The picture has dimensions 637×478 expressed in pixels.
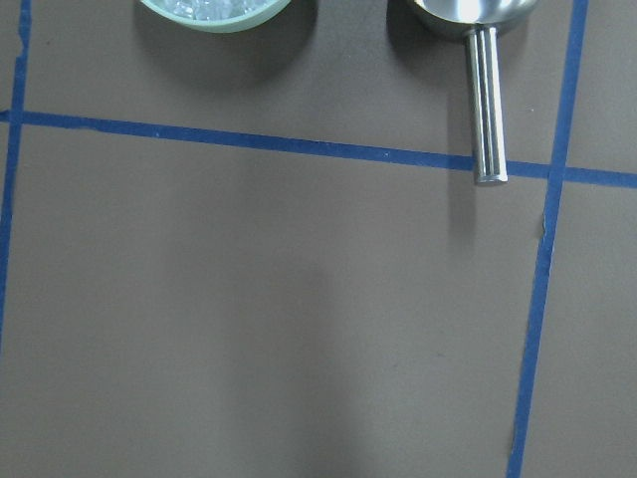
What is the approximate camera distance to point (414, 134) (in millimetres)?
328

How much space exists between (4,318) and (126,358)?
0.10 m

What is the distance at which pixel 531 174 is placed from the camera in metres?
0.32

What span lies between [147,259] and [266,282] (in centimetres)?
9.2

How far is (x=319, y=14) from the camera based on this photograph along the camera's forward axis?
33.0 cm

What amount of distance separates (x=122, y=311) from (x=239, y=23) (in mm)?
223

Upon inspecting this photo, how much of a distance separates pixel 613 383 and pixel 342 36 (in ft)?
1.03

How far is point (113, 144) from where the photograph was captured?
34.6 centimetres

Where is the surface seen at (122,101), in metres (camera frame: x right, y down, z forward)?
(-0.147, -0.102, 0.344)

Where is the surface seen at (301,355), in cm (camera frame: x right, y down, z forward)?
(-1.4, 8.7, 34.1)

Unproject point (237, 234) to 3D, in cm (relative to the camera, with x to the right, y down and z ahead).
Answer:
(-6.1, -0.2, 34.1)

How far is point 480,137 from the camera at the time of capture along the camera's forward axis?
0.898 ft

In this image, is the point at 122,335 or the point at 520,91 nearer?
the point at 520,91

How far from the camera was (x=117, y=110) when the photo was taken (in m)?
0.34

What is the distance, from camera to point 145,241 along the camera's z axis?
347 mm

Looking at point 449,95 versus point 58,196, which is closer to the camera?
point 449,95

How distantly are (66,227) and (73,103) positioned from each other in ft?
0.31

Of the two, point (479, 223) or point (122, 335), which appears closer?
point (479, 223)

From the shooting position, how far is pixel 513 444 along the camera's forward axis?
331 mm

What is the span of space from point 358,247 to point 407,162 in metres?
0.07

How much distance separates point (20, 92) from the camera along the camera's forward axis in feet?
1.15
